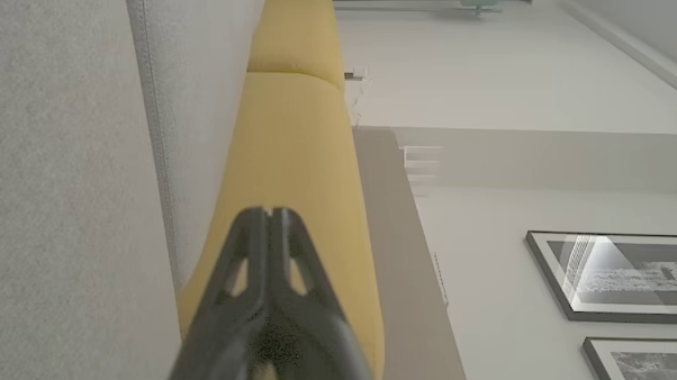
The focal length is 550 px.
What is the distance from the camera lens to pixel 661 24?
9.917 ft

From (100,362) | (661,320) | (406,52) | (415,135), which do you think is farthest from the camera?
(406,52)

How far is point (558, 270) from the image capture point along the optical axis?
193.6cm

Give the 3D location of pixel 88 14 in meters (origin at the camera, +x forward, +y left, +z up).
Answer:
(0.299, 0.145, 0.103)

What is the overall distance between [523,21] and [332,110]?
2431 mm

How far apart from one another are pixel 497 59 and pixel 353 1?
4.325 feet

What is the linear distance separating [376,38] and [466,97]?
88.0cm

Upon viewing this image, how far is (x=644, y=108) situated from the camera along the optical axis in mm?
2474

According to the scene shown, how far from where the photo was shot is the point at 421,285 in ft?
4.607

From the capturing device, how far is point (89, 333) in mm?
304

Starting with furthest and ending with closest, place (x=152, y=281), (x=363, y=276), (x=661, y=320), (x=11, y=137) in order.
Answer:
(x=661, y=320), (x=363, y=276), (x=152, y=281), (x=11, y=137)

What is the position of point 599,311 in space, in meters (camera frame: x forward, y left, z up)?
(1.776, -0.786, -0.369)

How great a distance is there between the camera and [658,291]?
188.2 cm

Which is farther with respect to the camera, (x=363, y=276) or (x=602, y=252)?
(x=602, y=252)

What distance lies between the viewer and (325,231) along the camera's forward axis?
3.581ft

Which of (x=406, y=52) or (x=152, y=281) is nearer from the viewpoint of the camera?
(x=152, y=281)

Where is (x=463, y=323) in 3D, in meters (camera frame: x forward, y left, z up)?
(1.722, -0.371, -0.400)

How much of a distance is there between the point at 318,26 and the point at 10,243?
211.9 cm

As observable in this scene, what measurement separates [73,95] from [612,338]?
1753 mm

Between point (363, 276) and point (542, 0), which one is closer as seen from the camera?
point (363, 276)

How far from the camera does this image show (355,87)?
8.364ft

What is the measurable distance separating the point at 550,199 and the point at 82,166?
7.445 feet

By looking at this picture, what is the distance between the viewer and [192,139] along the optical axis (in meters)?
0.738
